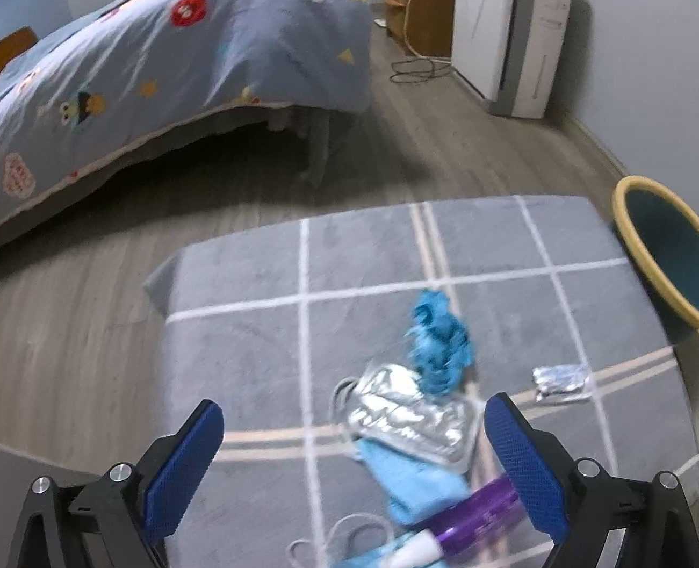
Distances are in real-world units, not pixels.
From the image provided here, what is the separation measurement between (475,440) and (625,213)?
0.323 meters

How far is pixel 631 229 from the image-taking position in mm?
276

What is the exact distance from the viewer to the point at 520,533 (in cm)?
16.7

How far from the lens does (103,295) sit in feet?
1.985

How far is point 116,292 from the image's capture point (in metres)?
0.607

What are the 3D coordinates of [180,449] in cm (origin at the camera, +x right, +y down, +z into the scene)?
(-4.7, 4.5, 7.5)

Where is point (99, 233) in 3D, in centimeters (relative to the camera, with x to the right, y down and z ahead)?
(-69.9, -15.6, 72.5)

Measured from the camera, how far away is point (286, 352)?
26.6 cm

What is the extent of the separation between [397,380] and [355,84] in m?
0.577

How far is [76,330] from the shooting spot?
1.834 feet

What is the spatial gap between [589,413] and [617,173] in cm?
85.4

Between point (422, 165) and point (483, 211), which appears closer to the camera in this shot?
point (483, 211)

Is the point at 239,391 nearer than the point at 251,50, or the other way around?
the point at 239,391

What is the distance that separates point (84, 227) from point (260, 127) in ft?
2.054

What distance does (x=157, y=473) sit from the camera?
0.063 meters

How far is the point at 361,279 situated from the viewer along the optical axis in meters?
0.301

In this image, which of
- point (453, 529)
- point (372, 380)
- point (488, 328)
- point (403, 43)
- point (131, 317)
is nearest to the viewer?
point (453, 529)

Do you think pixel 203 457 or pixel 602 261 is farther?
pixel 602 261

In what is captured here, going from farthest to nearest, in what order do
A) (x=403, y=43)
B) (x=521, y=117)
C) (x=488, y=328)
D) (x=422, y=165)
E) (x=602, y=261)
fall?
1. (x=403, y=43)
2. (x=521, y=117)
3. (x=422, y=165)
4. (x=602, y=261)
5. (x=488, y=328)

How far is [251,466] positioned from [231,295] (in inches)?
6.18

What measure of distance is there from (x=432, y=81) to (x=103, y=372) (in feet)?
4.488

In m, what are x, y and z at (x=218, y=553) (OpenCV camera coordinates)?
(-0.101, 0.199, 0.172)

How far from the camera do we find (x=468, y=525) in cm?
15.2
